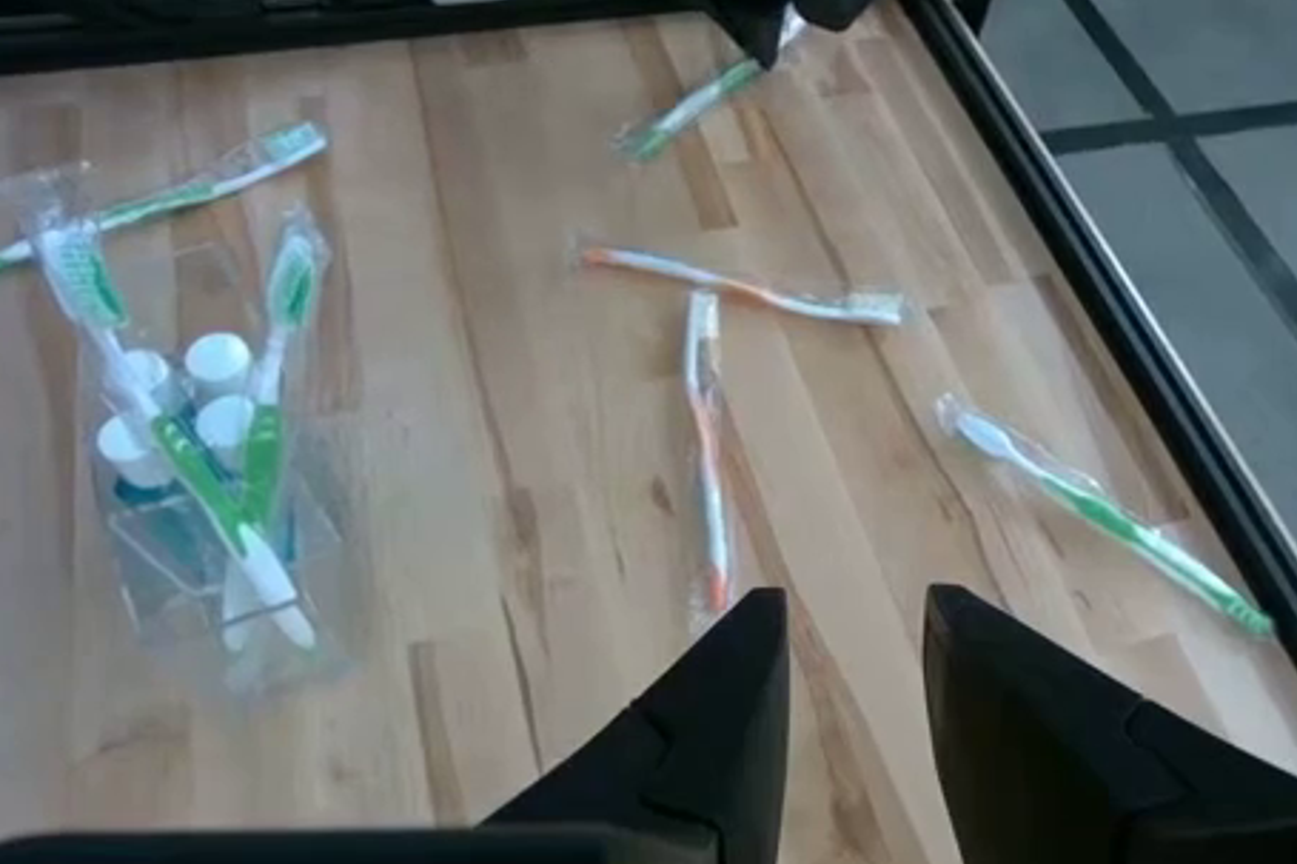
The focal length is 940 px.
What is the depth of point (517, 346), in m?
0.493
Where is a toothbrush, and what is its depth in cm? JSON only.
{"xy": [1078, 494], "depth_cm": 47.6}
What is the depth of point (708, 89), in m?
0.603
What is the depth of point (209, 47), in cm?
56.6
